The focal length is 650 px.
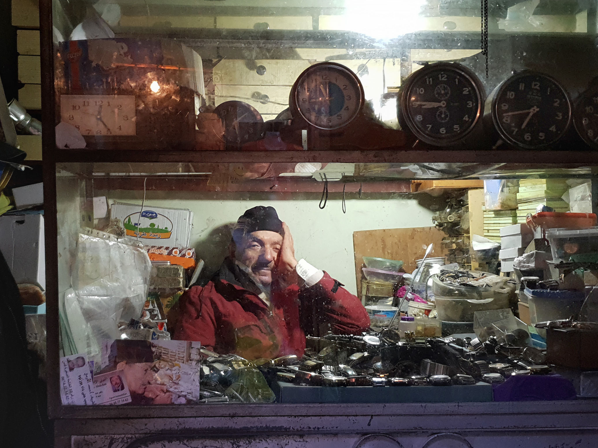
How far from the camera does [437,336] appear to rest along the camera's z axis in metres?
2.49

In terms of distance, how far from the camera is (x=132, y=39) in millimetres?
2144

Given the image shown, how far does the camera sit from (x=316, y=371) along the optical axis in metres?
2.25

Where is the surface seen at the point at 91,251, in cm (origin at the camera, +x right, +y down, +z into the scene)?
(-73, 10, 224)

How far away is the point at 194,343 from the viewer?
2235 millimetres

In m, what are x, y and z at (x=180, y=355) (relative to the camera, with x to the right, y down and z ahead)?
(-0.40, 0.44, 2.18)

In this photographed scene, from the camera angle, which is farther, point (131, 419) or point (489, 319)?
point (489, 319)

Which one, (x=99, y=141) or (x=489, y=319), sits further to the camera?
(x=489, y=319)

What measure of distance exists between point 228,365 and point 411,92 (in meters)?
1.13

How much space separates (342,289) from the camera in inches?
93.1

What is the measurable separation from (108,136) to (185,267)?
538 millimetres

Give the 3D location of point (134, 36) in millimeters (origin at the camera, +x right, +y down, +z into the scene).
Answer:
(-563, -645, 2154)

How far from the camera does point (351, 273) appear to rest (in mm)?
2363

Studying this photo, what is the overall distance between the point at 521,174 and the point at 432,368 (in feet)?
2.45

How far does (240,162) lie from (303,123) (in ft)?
0.82

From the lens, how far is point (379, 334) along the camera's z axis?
7.89ft

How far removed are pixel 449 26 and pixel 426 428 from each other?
137cm

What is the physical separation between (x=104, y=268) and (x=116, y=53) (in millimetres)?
751

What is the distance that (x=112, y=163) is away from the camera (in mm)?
2129

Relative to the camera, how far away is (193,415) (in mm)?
2109
